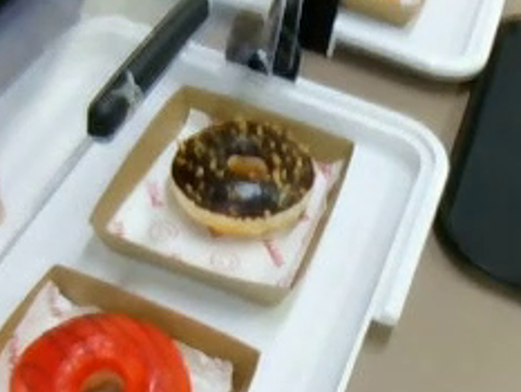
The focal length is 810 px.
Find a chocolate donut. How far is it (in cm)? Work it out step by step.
Pixel: (244, 178)
Edges: (173, 178), (314, 178)
Size in the image = 314 - 173 = 141 px
Physical size ≈ 9.0 cm
Distance from the camera = focal length * physical size / size in the image = 810 * 9.0 / 141 = 51.7 cm
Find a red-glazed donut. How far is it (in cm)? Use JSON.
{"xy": [90, 352], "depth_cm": 40.2}
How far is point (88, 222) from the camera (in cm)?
50.5
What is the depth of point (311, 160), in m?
0.533
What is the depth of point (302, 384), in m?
0.456
